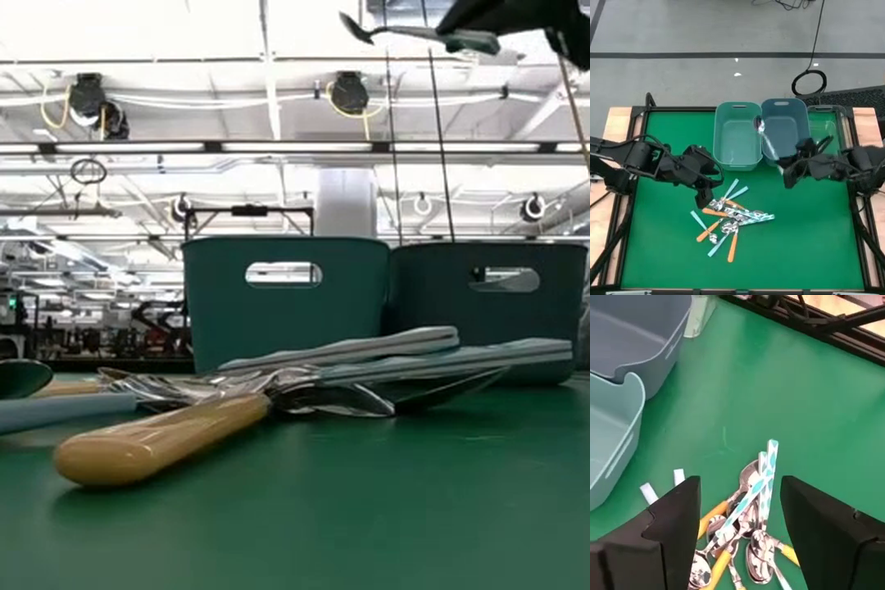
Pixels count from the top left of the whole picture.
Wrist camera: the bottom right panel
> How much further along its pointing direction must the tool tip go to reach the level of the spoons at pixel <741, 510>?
roughly 214 mm
